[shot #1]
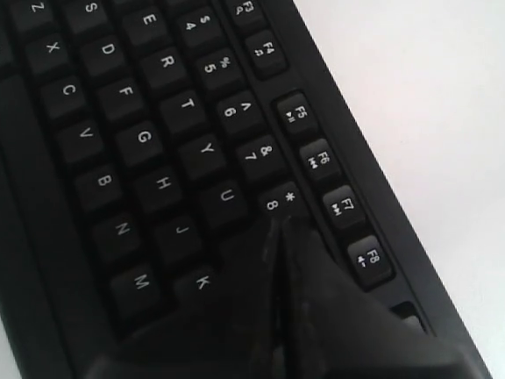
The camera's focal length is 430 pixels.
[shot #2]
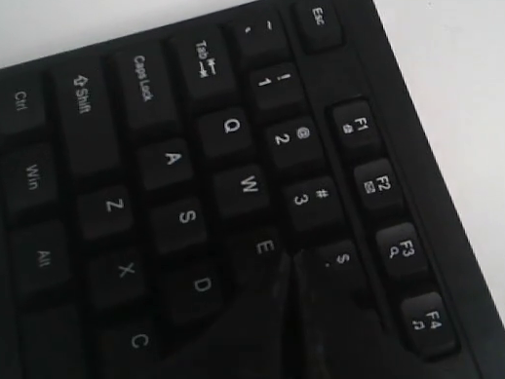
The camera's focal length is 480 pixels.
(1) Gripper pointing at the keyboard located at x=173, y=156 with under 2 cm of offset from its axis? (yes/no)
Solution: no
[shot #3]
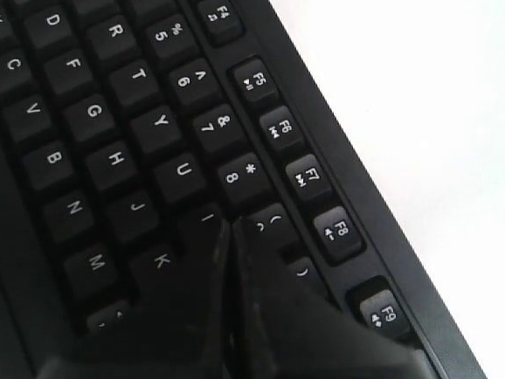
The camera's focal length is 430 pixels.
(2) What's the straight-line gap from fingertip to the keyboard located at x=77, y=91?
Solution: 8.4 cm
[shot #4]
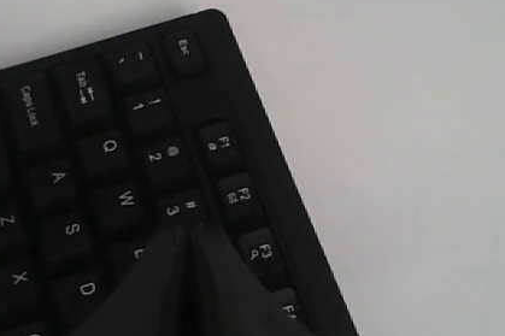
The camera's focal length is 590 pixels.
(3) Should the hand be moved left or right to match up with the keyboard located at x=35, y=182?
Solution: left
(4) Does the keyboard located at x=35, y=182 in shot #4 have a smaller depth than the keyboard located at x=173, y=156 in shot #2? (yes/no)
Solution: no
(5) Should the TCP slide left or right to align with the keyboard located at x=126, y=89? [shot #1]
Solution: left
